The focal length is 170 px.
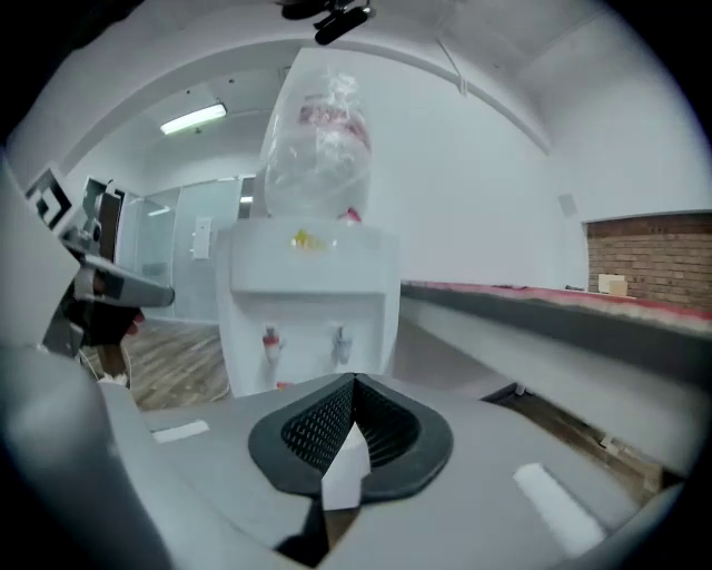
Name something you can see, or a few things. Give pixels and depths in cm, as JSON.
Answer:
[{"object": "plastic-wrapped bottle", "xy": [317, 146], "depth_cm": 26.2}]

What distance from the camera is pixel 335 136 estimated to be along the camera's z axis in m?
0.265

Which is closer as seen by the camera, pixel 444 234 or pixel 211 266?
pixel 444 234

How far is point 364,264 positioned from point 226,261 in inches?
8.45

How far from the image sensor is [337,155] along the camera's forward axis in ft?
0.864

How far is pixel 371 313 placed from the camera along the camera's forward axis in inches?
10.59

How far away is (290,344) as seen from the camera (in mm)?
264

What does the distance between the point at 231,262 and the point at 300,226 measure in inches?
4.71

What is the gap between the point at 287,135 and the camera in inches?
10.70

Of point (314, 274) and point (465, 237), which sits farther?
point (465, 237)

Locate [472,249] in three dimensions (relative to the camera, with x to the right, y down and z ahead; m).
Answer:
(0.508, -0.160, 0.636)

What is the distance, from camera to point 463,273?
63.1 centimetres

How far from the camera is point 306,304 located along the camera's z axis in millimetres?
257

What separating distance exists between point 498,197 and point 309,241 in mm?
1009

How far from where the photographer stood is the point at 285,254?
0.233 meters

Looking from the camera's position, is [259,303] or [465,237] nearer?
[259,303]

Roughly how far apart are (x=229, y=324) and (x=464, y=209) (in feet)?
2.893

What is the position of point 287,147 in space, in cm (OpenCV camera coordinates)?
(-13.7, -28.5, 27.3)
